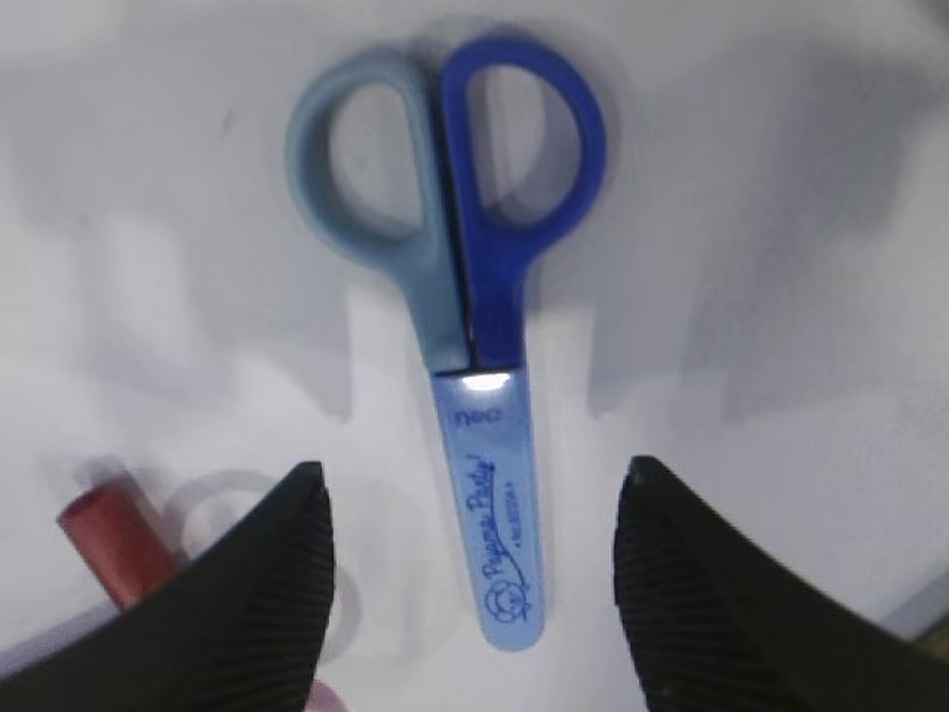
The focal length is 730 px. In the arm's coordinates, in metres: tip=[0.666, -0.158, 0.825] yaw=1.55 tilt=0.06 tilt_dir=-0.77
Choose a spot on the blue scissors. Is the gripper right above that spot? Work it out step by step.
Blue scissors: at (467, 312)
Going straight down, the gripper lands at: (472, 421)
Offset right in the picture ≈ -0.001 m
Offset up in the picture ≈ 0.021 m
Picture right, in the arm's axes = (cos(yaw), sin(yaw)) = (cos(1.55), sin(1.55)) = (0.021, 1.000)
Picture up, in the arm's axes = (-sin(yaw), cos(yaw)) = (-1.000, 0.021)
Move = offset right × picture right + offset up × picture up = -0.001 × (0.021, 1.000) + 0.021 × (-1.000, 0.021) = (-0.021, -0.001) m
Goal = tip + move = (0.666, -0.158) + (-0.021, -0.001) = (0.645, -0.159) m
Distance to move = √((-0.021)² + (-0.001)²) = 0.021 m
Lined up (within 0.02 m)? 0.021 ≥ 0.02, so no
